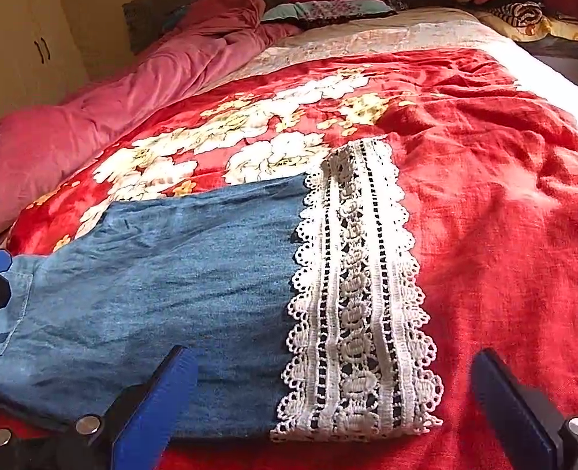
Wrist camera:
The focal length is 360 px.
[request] How far is the surface at x=370, y=441 from where the picture was taken? [metres]
[reply] Roughly 0.127 meters
[request] Guess how far the surface at x=191, y=40 is from the lens. [metres]
[reply] Roughly 1.157 meters
[request] Would you say the surface at x=348, y=172 sits under 0.2 meters away from the camera?
[reply] No
[request] what depth is the surface at x=526, y=77 at
[metres]
[reply] Roughly 0.381 meters
[request] Does the camera see the surface at x=457, y=459 at a greater distance than the surface at x=241, y=378?
[reply] No
